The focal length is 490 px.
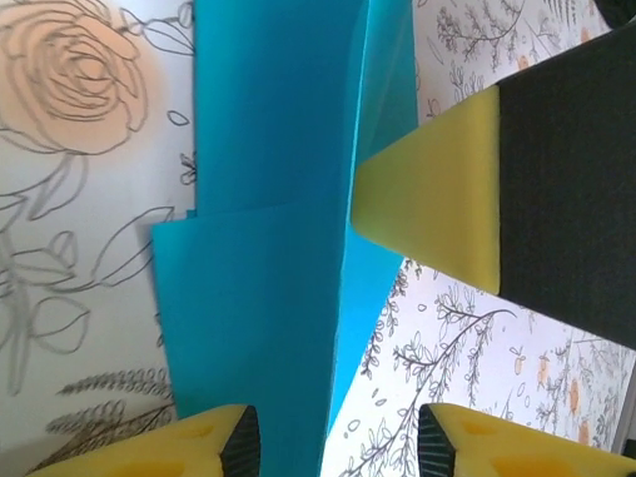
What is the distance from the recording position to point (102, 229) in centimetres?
8.7

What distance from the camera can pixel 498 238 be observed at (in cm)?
8.2

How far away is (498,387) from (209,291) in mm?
169

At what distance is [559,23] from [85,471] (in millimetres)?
379

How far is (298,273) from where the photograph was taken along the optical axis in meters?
0.09

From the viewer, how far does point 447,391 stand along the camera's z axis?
0.586ft

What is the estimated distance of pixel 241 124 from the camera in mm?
102

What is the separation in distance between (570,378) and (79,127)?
1.031 feet

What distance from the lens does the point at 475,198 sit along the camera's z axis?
0.272 ft

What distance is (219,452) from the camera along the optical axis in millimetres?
71

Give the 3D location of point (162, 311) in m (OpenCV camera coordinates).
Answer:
(-0.030, 0.014, 0.094)

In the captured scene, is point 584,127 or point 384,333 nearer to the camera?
point 584,127

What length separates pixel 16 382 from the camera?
7.5cm

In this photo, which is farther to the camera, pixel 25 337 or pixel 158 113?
pixel 158 113

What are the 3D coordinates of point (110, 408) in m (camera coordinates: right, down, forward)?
(-0.036, 0.030, 0.086)

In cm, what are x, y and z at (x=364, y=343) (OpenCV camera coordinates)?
(1.4, 3.0, 14.0)

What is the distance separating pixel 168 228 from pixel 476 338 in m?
0.15

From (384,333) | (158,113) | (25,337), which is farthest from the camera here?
(384,333)

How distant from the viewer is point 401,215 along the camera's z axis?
9.7 centimetres

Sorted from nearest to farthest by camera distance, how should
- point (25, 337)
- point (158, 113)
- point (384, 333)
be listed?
point (25, 337), point (158, 113), point (384, 333)

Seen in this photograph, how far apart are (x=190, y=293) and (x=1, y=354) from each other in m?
0.03

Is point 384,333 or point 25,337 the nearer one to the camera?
point 25,337

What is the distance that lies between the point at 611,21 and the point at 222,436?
15.4 cm
